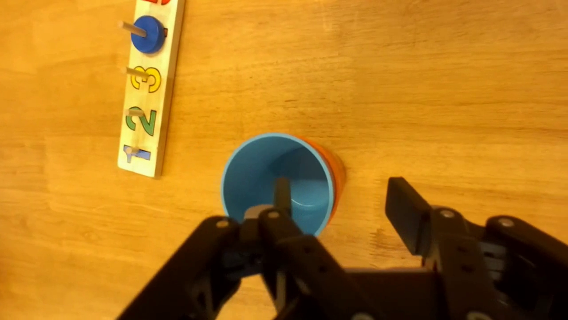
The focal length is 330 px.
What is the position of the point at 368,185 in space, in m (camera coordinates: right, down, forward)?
(0.075, 0.021, 0.290)

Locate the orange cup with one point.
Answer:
(337, 171)

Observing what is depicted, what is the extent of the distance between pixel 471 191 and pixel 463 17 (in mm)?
137

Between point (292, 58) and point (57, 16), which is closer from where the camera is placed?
point (292, 58)

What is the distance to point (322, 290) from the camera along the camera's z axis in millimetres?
78

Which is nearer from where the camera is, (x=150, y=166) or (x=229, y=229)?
(x=229, y=229)

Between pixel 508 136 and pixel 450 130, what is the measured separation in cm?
4.0

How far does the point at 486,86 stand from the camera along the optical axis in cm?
25.2

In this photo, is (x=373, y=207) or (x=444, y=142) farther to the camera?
(x=373, y=207)

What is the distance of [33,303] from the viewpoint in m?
0.479

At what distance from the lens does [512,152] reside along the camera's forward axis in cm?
24.9

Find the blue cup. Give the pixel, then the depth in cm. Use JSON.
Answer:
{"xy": [253, 164], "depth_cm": 25.4}

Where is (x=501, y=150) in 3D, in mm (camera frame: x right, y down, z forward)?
(167, -8, 251)

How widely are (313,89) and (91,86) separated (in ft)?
0.944

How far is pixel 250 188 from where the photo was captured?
0.259 m

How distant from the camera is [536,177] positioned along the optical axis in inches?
9.62

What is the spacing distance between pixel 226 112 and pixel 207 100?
2.6cm

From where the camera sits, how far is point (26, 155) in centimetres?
46.1

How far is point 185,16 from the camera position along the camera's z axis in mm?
348
